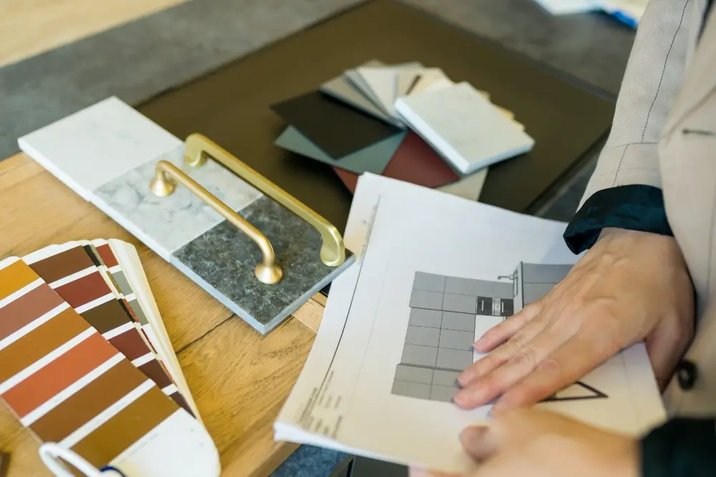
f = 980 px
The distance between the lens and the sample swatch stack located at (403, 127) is 1.09 m.
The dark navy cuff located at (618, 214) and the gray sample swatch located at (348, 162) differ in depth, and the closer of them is the dark navy cuff.
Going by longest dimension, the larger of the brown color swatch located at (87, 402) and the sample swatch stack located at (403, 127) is the sample swatch stack.
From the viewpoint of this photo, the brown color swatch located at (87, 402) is 0.70 m away.
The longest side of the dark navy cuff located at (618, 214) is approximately 0.09 m.
